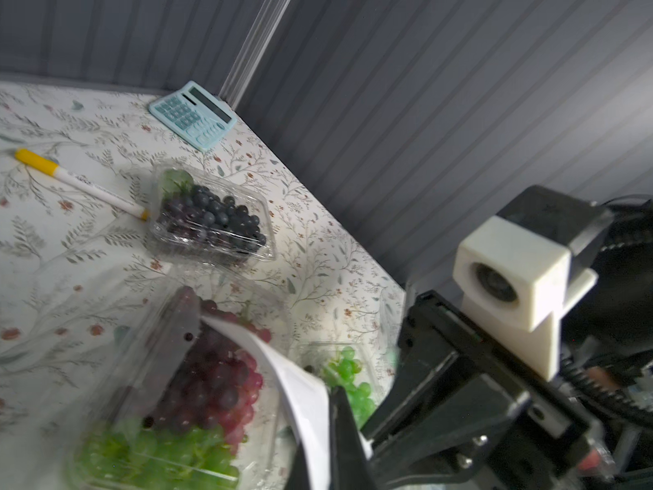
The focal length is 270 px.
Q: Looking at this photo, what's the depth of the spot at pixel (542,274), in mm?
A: 87 mm
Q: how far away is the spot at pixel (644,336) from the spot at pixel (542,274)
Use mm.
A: 114 mm
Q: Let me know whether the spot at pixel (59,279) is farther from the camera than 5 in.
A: yes
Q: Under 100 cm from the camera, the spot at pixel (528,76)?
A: yes
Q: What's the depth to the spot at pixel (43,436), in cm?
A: 20.9 cm
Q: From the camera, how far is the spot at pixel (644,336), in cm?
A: 14.0 cm
